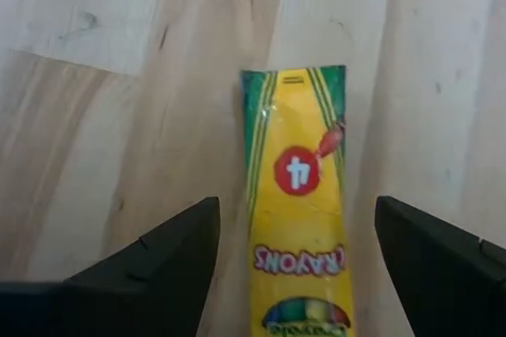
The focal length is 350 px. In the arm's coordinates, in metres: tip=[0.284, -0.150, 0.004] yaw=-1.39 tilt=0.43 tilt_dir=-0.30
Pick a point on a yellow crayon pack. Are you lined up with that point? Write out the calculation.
Yellow crayon pack: at (293, 98)
Going straight down, the gripper lands at: (301, 208)
Offset right in the image ≈ -0.003 m
Offset up in the image ≈ 0.034 m
Image right, in the arm's axes = (cos(yaw), sin(yaw)) = (cos(-1.39), sin(-1.39)) = (0.180, -0.984)
Image up, in the arm's axes = (-sin(yaw), cos(yaw)) = (0.984, 0.180)
Move = offset right * image right + offset up * image up = -0.003 * (0.180, -0.984) + 0.034 * (0.984, 0.180) = (0.033, 0.009) m
Target = tip + move = (0.284, -0.150) + (0.033, 0.009) = (0.317, -0.141) m
Distance to move = sqrt(0.033^2 + 0.009^2) = 0.034 m
Lined up (within 0.02 m)? 0.034 >= 0.02, so no
